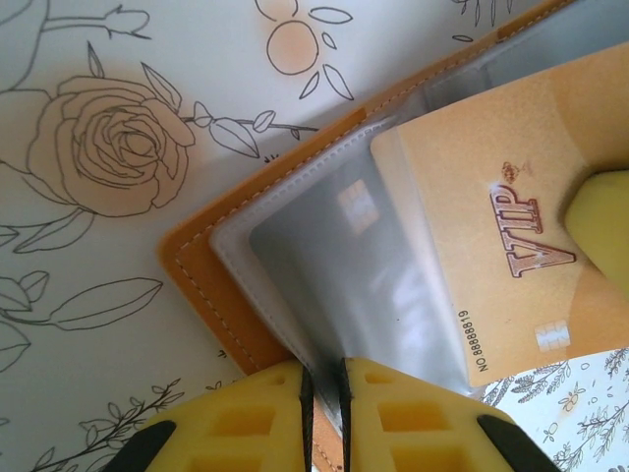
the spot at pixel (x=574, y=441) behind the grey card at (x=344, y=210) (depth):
8.6 centimeters
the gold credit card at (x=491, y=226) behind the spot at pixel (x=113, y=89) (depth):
2.3 centimeters
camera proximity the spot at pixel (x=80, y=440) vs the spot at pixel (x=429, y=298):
The spot at pixel (x=80, y=440)
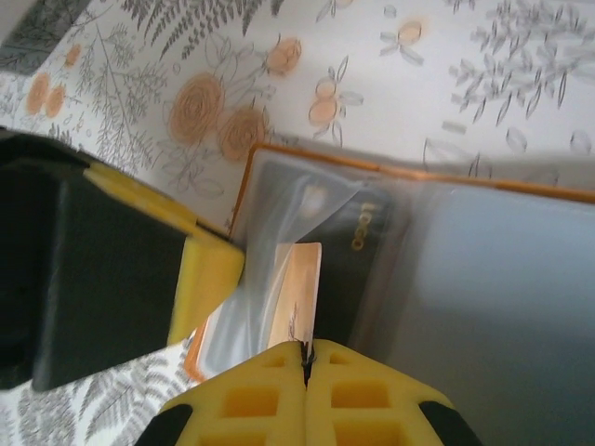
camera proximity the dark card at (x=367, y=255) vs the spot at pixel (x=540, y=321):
The spot at pixel (x=540, y=321)
